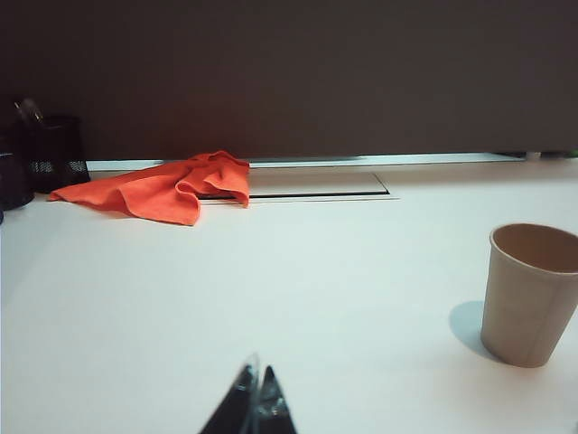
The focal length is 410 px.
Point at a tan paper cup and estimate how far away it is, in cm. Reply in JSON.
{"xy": [533, 276], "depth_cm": 27.6}
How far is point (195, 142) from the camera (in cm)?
69.6
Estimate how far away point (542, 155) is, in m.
0.80
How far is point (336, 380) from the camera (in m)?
0.31
